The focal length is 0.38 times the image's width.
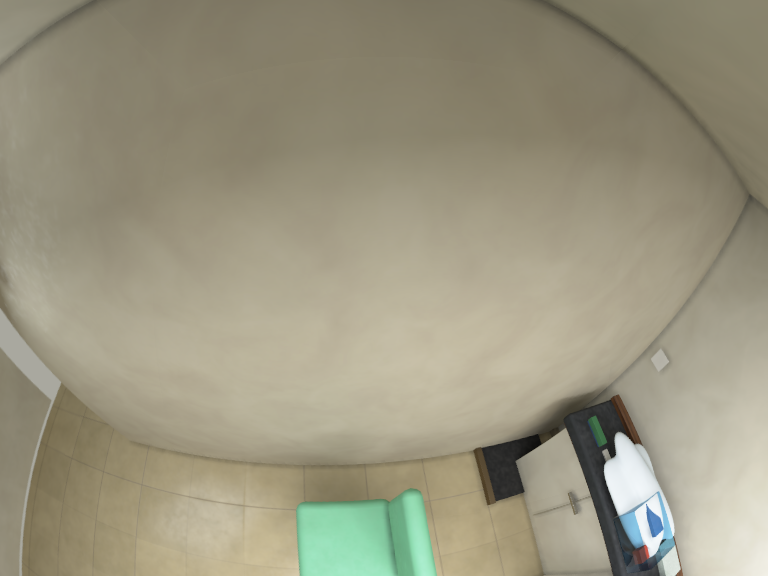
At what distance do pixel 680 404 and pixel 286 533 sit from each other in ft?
9.50

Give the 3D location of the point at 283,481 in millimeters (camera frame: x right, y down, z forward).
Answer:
(-777, 1495, 1844)

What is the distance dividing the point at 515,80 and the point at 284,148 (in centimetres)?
48.7

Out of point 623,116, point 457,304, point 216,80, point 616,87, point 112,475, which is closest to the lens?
point 216,80

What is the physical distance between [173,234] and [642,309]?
195.5cm

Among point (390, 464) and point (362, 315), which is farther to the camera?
point (390, 464)

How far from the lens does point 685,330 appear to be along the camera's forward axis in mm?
1187

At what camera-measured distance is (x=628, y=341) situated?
1336 mm

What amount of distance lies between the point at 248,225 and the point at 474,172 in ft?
1.70

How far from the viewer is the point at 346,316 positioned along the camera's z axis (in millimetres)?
852

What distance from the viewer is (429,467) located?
2.10 metres

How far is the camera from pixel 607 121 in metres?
0.50

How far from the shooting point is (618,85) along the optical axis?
431 millimetres

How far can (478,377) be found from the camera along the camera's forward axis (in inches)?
48.51

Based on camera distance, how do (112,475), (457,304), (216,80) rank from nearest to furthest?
(216,80)
(457,304)
(112,475)

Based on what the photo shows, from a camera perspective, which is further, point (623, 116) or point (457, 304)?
point (457, 304)

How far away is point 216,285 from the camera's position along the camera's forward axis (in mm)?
713

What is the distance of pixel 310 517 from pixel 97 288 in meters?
1.50

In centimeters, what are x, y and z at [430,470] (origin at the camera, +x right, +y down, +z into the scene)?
(38.1, 149.6, 207.6)

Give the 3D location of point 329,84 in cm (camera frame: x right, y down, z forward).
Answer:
(-9.8, -36.8, 43.8)

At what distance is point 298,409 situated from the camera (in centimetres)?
124.8

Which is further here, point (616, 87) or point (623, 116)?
point (623, 116)

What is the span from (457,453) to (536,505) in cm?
86.0
